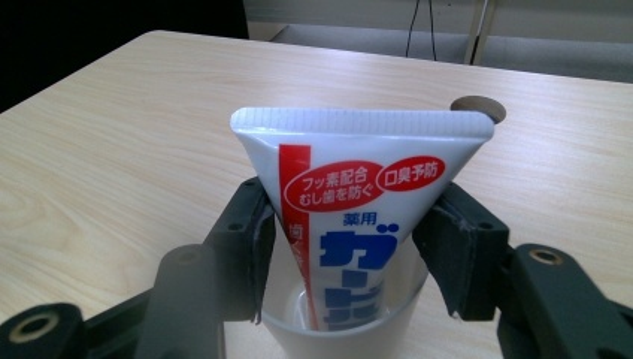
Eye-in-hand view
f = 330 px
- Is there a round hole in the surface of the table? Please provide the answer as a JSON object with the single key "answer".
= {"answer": "yes"}
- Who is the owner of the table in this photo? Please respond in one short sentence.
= The photo does not show who owns the table.
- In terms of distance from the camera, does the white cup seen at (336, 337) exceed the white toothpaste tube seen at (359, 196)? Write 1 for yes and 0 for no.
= 1
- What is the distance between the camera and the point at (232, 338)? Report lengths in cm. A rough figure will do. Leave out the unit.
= 19
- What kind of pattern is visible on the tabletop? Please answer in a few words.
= A light wood grain
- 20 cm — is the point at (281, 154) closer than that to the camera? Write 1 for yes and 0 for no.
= 1
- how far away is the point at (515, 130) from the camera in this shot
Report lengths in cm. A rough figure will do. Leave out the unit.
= 29
